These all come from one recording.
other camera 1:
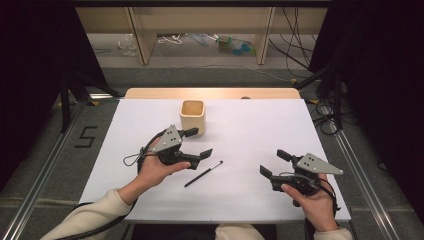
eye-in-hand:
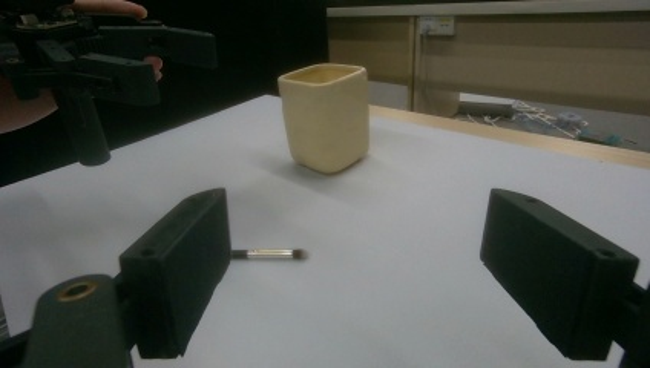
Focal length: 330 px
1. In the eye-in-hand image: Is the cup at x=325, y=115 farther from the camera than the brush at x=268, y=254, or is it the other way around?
the cup
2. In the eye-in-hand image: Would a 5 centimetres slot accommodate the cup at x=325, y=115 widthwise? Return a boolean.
false
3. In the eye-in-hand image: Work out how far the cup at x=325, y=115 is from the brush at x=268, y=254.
15.6 centimetres
